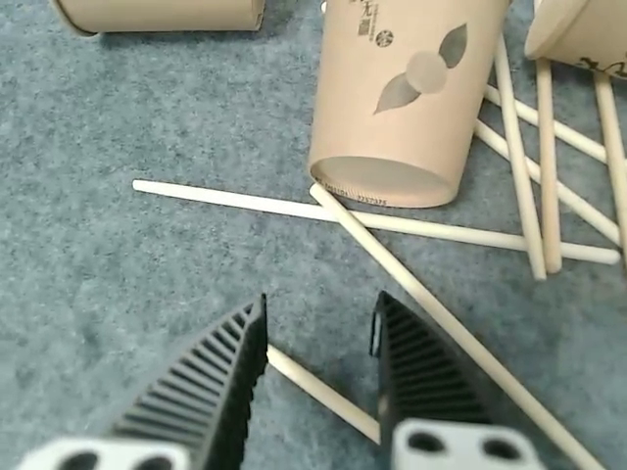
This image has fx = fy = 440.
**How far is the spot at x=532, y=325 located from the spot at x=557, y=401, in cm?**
The direct distance between the spot at x=532, y=325 and the spot at x=557, y=401 works out to 2.5cm.

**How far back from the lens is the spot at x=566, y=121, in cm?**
The estimated depth of the spot at x=566, y=121 from the camera is 18.4cm.

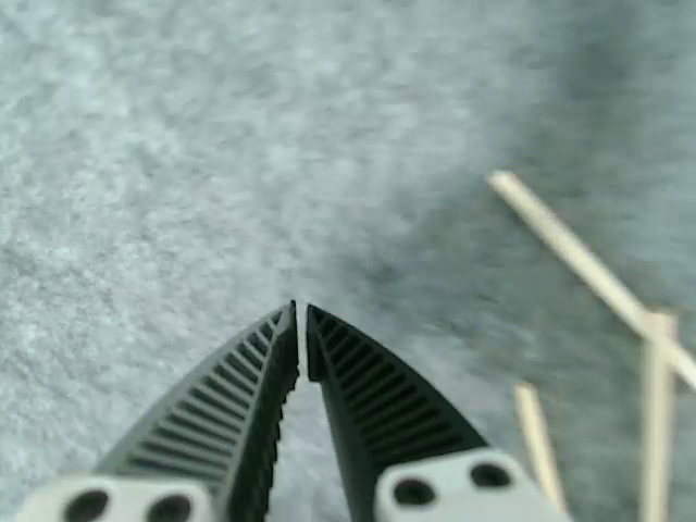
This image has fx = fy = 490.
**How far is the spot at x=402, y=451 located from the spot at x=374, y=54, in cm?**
The direct distance between the spot at x=402, y=451 and the spot at x=374, y=54 works out to 9.3cm.

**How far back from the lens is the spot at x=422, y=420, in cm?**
The estimated depth of the spot at x=422, y=420 from the camera is 8.7cm.

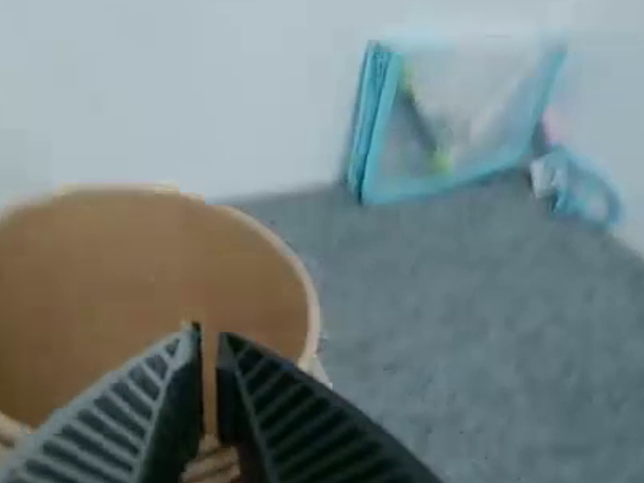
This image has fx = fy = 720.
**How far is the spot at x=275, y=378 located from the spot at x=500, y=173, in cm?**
The direct distance between the spot at x=275, y=378 and the spot at x=500, y=173 works out to 54.6cm.

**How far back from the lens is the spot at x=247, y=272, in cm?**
The estimated depth of the spot at x=247, y=272 from the camera is 18.3cm.

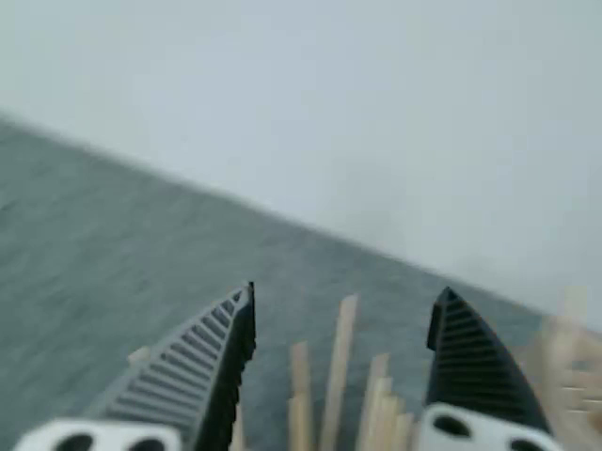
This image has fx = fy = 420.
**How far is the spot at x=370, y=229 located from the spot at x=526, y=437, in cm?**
The direct distance between the spot at x=370, y=229 and the spot at x=526, y=437 works out to 41.6cm.

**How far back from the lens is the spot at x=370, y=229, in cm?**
The estimated depth of the spot at x=370, y=229 from the camera is 48.4cm.

